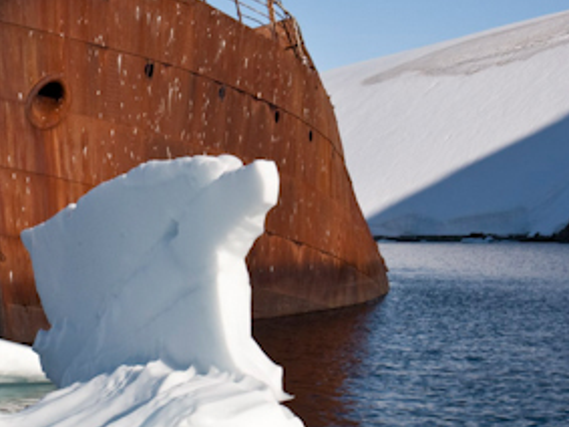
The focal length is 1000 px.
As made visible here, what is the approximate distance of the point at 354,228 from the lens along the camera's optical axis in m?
24.2

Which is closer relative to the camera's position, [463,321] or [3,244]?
[3,244]

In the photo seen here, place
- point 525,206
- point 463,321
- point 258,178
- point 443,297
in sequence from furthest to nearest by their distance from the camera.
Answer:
point 525,206, point 443,297, point 463,321, point 258,178

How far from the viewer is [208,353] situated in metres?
8.76

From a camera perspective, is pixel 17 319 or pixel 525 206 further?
pixel 525 206

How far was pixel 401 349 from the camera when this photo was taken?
16091mm

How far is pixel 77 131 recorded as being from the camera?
14453 mm

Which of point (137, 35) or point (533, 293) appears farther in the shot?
point (533, 293)

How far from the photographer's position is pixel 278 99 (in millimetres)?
18427

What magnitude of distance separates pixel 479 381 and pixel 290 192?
683cm

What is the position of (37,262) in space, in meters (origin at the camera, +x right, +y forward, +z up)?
(-2.84, 11.34, -0.56)

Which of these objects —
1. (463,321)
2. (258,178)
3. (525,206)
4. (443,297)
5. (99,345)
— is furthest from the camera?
(525,206)

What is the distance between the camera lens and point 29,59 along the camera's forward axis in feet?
45.7

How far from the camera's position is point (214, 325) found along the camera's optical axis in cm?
869

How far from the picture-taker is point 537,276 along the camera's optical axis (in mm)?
34285

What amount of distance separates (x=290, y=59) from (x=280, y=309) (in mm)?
4697

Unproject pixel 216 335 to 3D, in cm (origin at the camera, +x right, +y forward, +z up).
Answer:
(-59, 867, -105)

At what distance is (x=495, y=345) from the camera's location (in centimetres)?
1669

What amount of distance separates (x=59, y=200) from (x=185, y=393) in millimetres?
7714

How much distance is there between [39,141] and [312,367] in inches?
197

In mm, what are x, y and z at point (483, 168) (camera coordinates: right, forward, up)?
(15445, 81763, 3511)

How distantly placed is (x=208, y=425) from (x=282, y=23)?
1475 centimetres

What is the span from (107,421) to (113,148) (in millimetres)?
8192
